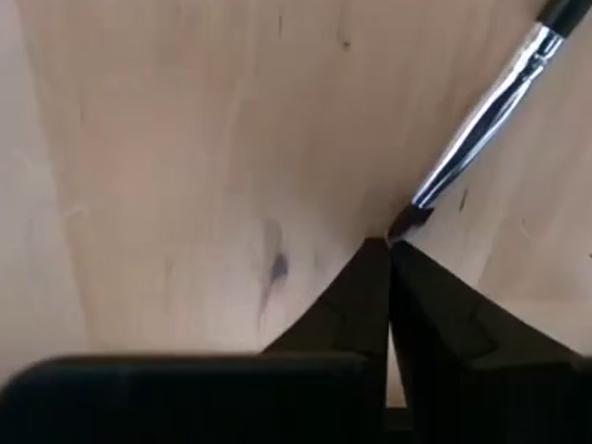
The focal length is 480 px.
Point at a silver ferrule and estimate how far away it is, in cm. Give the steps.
Location: (494, 109)
Edges: (422, 207), (551, 30)
Size in pixels = √((551 − 422)² + (207 − 30)²) = 219 px
Real size ≈ 3.8 cm
Distance = focal length × real size ÷ size in pixels = 480 × 3.8 ÷ 219 = 8.3 cm
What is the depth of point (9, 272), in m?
0.093
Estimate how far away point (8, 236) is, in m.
0.088
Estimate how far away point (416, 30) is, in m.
0.076
